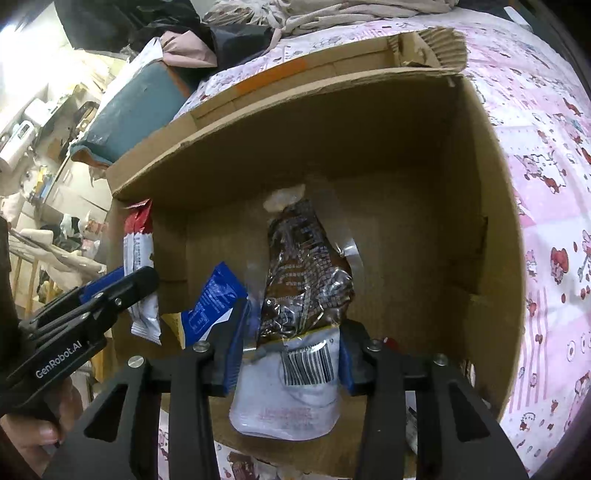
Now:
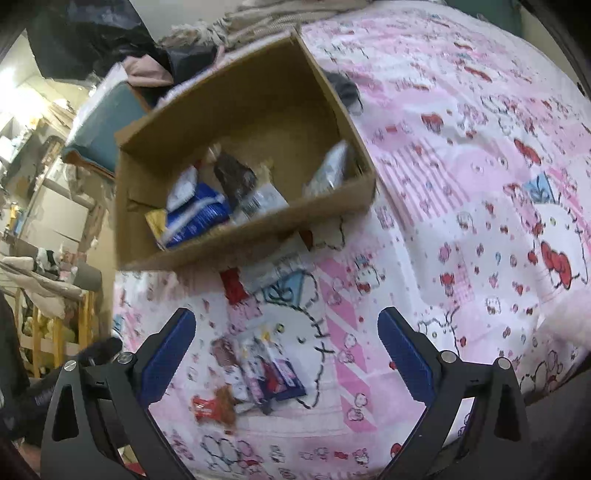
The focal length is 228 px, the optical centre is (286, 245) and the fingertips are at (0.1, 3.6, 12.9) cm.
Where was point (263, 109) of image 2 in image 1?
[357, 159]
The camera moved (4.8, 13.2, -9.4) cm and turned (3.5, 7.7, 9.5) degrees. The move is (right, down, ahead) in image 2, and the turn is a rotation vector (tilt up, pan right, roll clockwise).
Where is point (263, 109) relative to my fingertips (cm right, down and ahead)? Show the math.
Match in image 1: (357, 159)
Lens distortion: too large to triangulate
Depth ≈ 26.9 cm
Right of the camera ≈ -3.1 cm
Down from the camera ≈ -18.5 cm
Offset = (right, down, depth) - fingertips = (-3.1, -18.5, 26.9) - (0.1, 3.6, 12.9) = (-3.2, -22.1, 14.0) cm
Between the fingers? no
